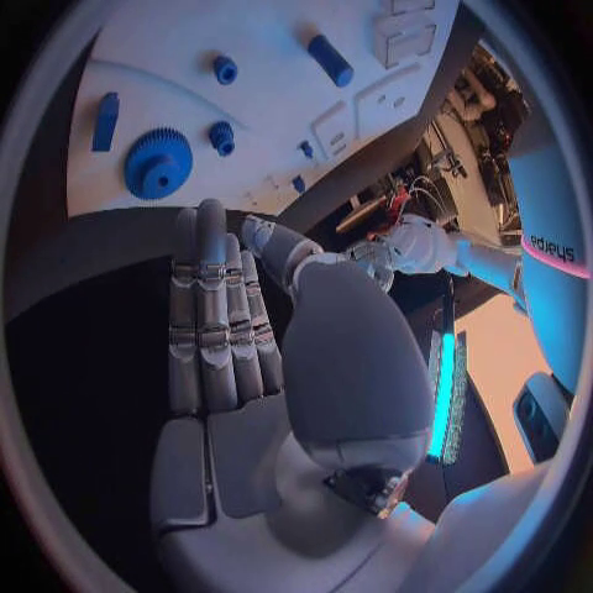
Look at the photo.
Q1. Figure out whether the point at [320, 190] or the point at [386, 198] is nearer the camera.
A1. Pretty sure it's the point at [320, 190].

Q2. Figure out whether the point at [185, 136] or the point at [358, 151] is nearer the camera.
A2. Pretty sure it's the point at [185, 136].

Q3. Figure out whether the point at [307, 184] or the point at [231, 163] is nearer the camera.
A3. Pretty sure it's the point at [231, 163].

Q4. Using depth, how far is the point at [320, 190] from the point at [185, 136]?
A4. ~367 mm

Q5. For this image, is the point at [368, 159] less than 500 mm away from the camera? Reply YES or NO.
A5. YES

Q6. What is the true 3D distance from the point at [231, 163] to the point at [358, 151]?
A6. Around 277 mm, point to point.

